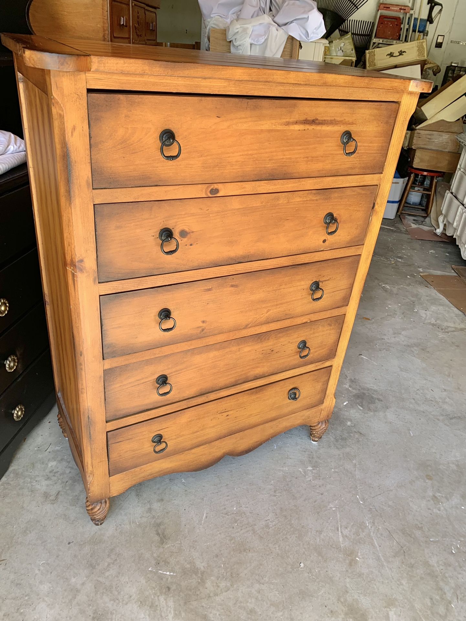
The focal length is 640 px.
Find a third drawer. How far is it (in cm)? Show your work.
Pixel: (222, 305)
Edges: (102, 329), (354, 275)
Size in the image = sqrt((354 - 102)^2 + (329 - 275)^2) = 258 px
Physical size ≈ 74.4 cm
Distance = focal length * physical size / size in the image = 640 * 74.4 / 258 = 184.6 cm
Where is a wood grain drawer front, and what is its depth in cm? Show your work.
Pixel: (232, 137)
Edges: (92, 140), (391, 135)
Size in the image = sqrt((391 - 92)^2 + (140 - 135)^2) = 299 px
Physical size ≈ 75.1 cm
Distance = focal length * physical size / size in the image = 640 * 75.1 / 299 = 160.7 cm
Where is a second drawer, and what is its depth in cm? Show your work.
Pixel: (227, 230)
Edges: (97, 245), (368, 213)
Size in the image = sqrt((368 - 97)^2 + (245 - 213)^2) = 273 px
Physical size ≈ 73.7 cm
Distance = focal length * physical size / size in the image = 640 * 73.7 / 273 = 172.8 cm
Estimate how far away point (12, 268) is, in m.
2.054
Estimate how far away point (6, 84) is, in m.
2.239
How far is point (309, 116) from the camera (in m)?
1.697
